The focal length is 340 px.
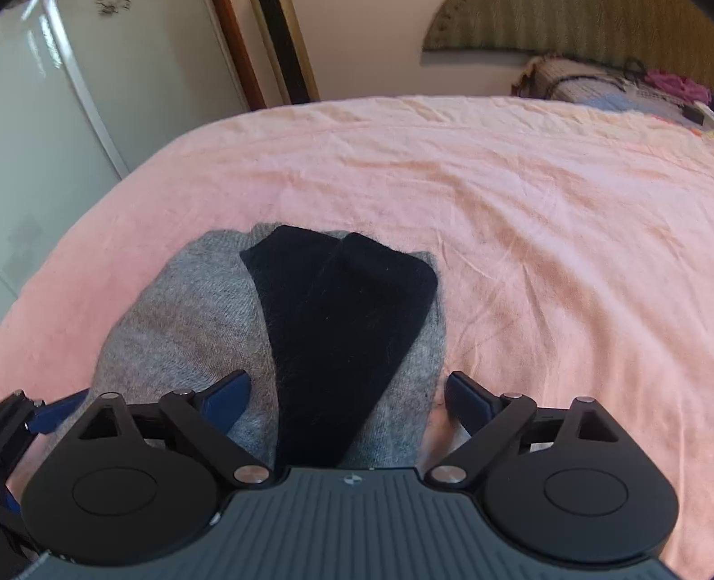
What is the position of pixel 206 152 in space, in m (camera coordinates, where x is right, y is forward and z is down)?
(-0.236, 0.457, -0.218)

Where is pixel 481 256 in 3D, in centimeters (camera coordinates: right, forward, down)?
(7.6, 19.4, -2.1)

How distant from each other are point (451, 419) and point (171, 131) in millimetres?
1173

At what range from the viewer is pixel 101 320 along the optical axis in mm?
232

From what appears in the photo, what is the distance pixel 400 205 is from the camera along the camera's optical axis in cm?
24.3

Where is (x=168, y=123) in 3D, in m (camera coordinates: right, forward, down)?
(-0.621, 0.879, -0.556)

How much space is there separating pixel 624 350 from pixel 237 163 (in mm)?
425

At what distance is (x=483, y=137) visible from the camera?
12.12 inches

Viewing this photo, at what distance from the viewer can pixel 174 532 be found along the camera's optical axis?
3.5 cm

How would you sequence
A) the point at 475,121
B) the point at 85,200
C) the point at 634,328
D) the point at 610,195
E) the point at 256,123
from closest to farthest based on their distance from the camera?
the point at 634,328
the point at 610,195
the point at 475,121
the point at 256,123
the point at 85,200

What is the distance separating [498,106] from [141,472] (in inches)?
19.34

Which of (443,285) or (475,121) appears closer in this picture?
(443,285)

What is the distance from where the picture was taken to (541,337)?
0.149 metres

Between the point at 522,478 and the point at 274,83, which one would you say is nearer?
the point at 522,478

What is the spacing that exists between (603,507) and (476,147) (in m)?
0.321

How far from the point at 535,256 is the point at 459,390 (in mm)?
114

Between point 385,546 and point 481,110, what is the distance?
45.7 centimetres

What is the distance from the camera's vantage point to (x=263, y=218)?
0.271 m

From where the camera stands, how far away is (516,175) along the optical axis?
0.249 metres

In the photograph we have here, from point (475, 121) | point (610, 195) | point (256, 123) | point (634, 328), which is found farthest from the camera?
point (256, 123)

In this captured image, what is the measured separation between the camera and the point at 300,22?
95.4cm

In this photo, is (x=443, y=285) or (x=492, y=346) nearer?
(x=492, y=346)

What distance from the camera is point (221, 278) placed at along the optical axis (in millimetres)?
186
